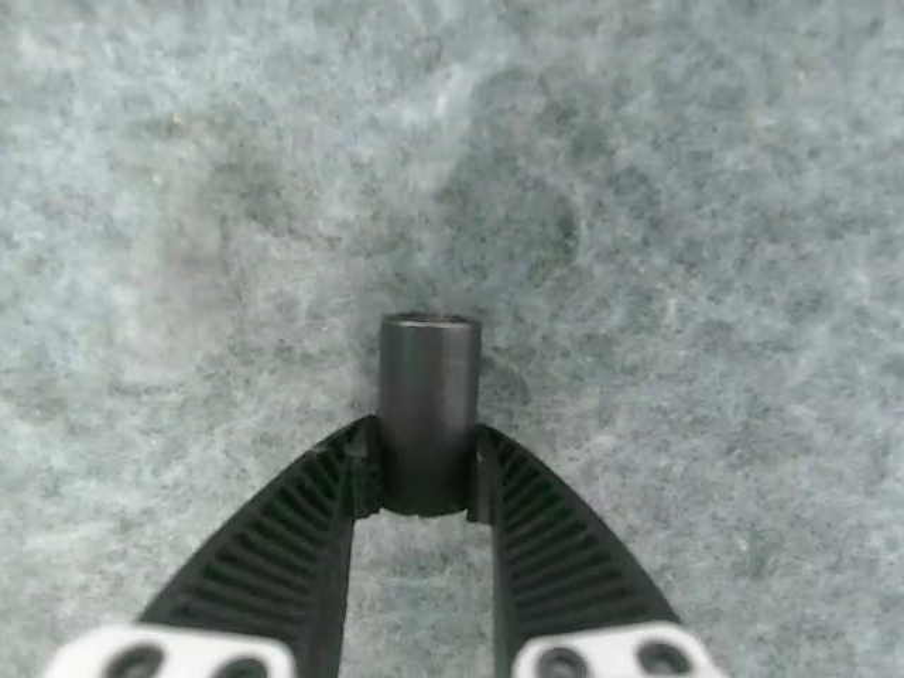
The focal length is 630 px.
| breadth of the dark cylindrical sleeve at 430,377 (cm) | 2 |
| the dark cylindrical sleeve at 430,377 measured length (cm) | 4 |
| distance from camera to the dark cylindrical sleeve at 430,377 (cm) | 11 |
